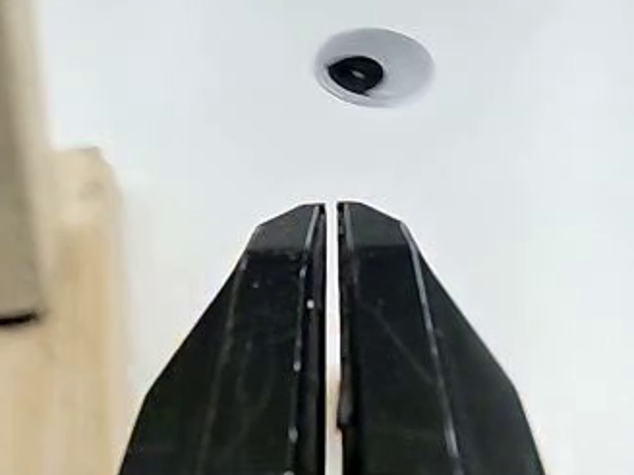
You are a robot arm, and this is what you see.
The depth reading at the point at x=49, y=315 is 19.3 cm.
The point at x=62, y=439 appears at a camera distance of 17.3 cm.
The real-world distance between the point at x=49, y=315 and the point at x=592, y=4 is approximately 31.0 cm.
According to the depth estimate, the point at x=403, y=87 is 27.4 cm from the camera.
